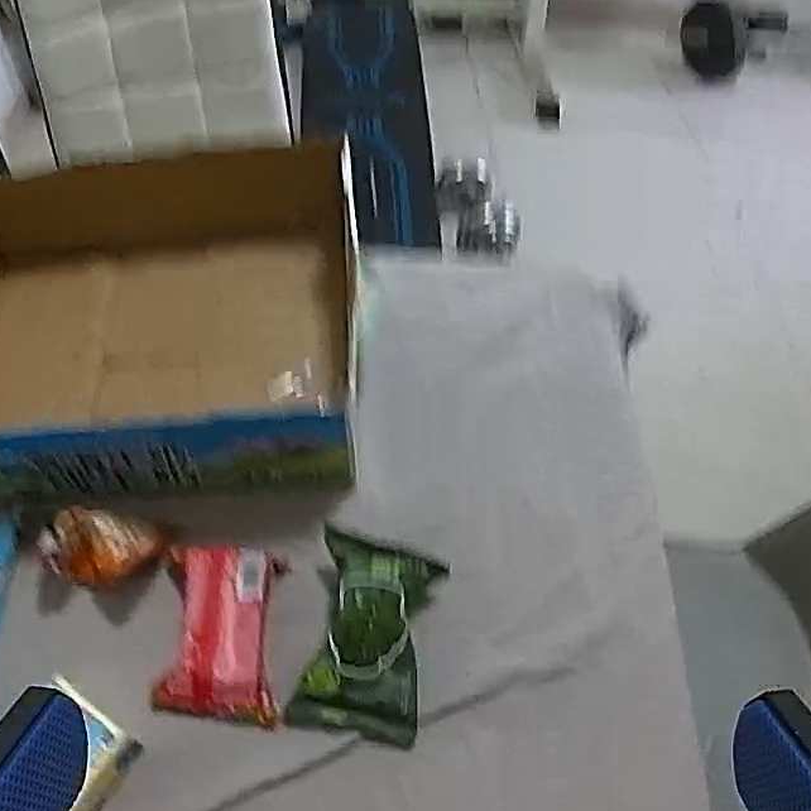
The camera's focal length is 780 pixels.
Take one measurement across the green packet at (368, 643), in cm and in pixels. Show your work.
Physical size ≈ 10.9 cm
Edges: (349, 729), (390, 546)
Size in pixels = sqrt((390 - 349)^2 + (729 - 546)^2) = 188 px
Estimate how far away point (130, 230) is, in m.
0.54
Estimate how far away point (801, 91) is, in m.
1.87
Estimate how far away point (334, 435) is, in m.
0.42
